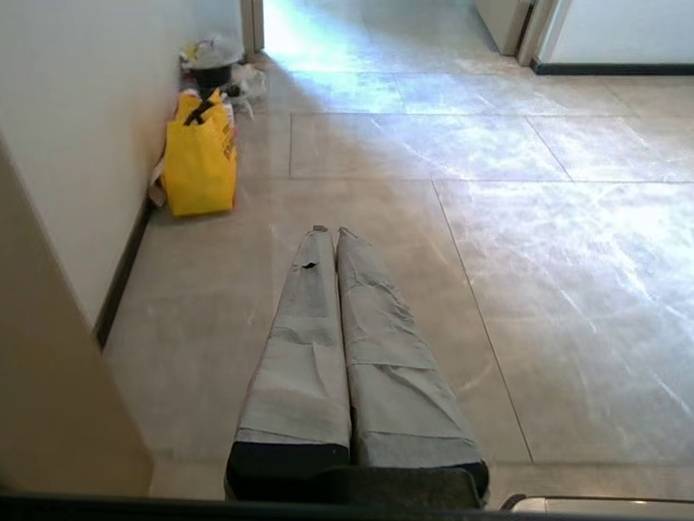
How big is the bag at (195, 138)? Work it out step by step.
Real size ≈ 30.9 cm
Endpoints: (191, 95), (204, 213)
Apparent size = √((204 − 191)² + (213 − 95)²) = 119 px
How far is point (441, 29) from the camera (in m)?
2.330
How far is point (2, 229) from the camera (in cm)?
34.9
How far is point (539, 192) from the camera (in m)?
1.306
